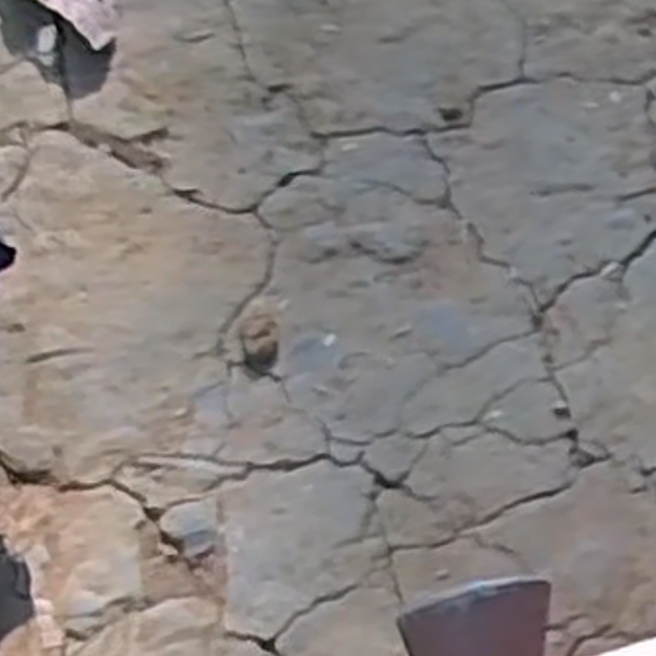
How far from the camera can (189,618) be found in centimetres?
48.5

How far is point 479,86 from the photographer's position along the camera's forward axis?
626 millimetres

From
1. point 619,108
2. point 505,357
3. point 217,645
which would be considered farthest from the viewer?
point 619,108

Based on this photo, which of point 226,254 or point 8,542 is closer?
point 8,542

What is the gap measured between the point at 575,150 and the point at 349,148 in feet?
0.347

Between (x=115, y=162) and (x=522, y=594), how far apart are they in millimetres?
315

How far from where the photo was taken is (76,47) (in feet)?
2.122

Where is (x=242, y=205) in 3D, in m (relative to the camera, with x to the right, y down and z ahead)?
(-0.039, -0.056, 0.595)

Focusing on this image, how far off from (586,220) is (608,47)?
11.2 centimetres

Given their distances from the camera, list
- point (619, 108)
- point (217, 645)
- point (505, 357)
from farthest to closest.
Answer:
1. point (619, 108)
2. point (505, 357)
3. point (217, 645)

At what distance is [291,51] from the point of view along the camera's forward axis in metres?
0.648

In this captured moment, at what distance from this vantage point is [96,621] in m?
0.485

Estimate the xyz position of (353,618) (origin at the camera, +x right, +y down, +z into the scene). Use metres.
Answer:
(0.009, 0.104, 0.478)

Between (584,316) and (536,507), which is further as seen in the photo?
(584,316)

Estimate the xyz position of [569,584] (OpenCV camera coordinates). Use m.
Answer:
(0.089, 0.094, 0.482)

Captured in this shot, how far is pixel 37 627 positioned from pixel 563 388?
22.2 centimetres

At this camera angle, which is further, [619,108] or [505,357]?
[619,108]

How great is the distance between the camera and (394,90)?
0.625 m

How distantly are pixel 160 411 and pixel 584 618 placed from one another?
184mm

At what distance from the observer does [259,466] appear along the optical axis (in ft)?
1.695

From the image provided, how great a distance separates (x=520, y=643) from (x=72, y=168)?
0.328 meters

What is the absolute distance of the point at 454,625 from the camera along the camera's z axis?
39.3 centimetres

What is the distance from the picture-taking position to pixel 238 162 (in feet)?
1.993
